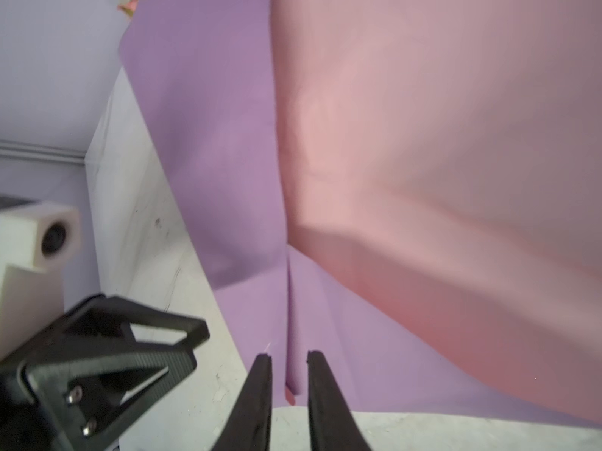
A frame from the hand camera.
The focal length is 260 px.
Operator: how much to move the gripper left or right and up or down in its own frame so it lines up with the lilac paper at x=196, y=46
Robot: Left 8.1 cm, up 11.6 cm
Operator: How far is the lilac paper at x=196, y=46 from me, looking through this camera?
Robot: 24.1 cm
